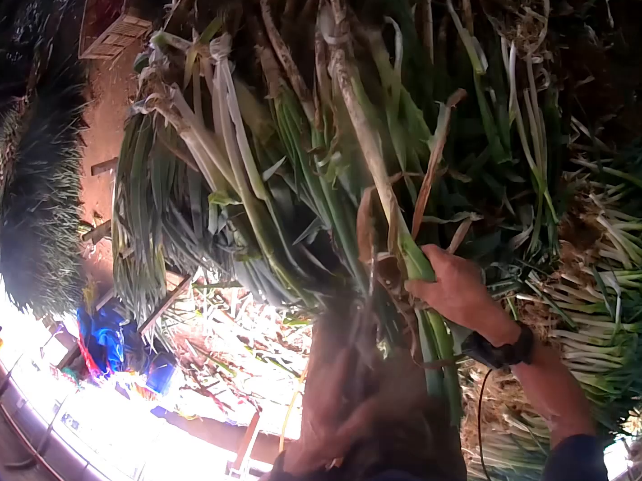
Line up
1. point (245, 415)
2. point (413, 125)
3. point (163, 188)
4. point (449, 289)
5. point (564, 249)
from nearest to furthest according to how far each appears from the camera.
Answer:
point (449, 289) < point (413, 125) < point (163, 188) < point (564, 249) < point (245, 415)

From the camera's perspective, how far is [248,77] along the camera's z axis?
510mm

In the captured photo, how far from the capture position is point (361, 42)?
45.4cm

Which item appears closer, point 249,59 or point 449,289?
point 449,289

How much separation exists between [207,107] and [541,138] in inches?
32.20

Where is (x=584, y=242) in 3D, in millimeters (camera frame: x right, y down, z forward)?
(1015, 14, 711)

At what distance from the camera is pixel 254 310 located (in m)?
1.407

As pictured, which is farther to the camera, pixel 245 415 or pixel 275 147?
pixel 245 415

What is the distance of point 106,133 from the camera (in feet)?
3.761

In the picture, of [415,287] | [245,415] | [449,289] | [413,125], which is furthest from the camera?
[245,415]

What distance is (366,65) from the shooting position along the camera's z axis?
0.463 m

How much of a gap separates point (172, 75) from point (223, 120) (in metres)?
0.182

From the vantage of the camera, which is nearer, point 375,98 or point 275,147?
point 375,98

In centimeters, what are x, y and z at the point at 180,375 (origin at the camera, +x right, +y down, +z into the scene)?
(-109.9, 101.2, 172.8)

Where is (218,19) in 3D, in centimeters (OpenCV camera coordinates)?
(-23.2, -45.2, 41.2)

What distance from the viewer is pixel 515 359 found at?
0.829ft

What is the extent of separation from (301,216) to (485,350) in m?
0.482

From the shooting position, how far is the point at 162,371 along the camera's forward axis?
164.3cm

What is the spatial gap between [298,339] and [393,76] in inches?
51.35

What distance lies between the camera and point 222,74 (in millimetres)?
450

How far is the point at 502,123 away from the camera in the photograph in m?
0.485

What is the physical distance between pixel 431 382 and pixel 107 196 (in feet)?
6.047

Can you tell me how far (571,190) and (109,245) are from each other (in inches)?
96.40
